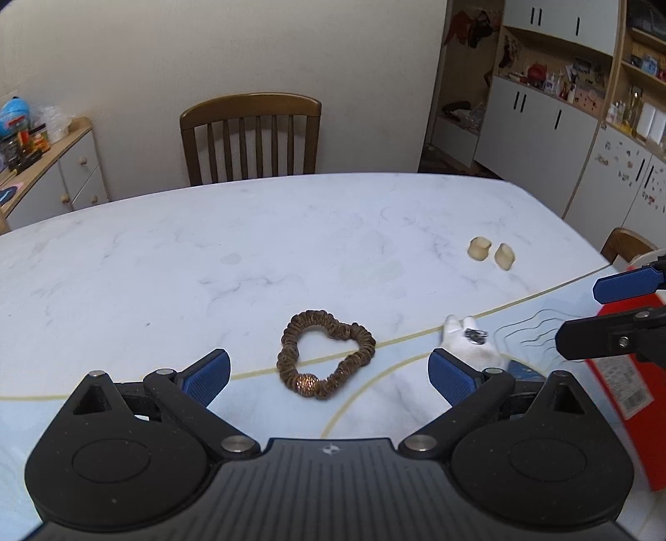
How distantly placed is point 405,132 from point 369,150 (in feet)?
0.59

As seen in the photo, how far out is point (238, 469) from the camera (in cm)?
5.2

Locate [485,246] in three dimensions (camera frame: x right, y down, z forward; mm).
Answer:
(179, -36, 329)

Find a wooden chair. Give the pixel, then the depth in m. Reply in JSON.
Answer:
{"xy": [251, 105], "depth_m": 0.845}

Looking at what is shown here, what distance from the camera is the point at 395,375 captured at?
0.22m

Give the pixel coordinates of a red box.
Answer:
[624,395]

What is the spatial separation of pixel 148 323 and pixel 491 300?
1.066 ft

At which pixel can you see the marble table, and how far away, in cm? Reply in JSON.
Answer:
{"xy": [291, 232], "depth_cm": 34.0}

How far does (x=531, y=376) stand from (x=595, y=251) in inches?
14.09

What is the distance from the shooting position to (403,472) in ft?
0.17

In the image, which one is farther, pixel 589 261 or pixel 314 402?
pixel 589 261

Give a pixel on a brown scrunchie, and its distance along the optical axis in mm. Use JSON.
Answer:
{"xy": [362, 354], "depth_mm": 219}

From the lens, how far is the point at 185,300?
0.26 m

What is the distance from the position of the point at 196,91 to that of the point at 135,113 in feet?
0.71

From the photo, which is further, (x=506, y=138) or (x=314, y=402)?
(x=506, y=138)

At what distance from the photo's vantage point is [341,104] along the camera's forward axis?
1009mm

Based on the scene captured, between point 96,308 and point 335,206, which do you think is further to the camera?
point 335,206

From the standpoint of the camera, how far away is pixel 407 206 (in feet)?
1.34

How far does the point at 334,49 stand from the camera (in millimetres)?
858

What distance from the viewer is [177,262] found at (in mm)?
290

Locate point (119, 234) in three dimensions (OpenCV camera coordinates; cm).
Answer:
(-25.9, -5.3, 31.8)
